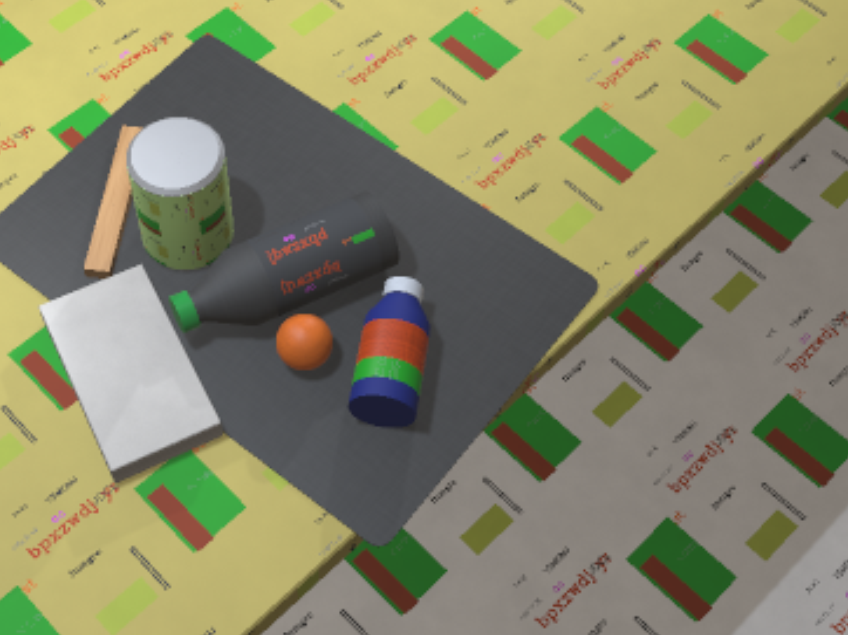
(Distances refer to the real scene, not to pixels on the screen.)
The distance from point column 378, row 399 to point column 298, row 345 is 7 cm.
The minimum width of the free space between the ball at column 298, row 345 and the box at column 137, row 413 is 6 cm.
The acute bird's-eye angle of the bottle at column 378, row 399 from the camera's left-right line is 82 degrees.
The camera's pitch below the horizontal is 60 degrees.
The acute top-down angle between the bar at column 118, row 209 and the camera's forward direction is 2 degrees.
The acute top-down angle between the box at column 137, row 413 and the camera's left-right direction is 62 degrees.
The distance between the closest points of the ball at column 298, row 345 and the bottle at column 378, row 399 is 2 cm.
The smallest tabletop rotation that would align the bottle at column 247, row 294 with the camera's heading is 57 degrees.
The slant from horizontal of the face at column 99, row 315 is 0 degrees.
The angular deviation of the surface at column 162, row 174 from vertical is 89 degrees.
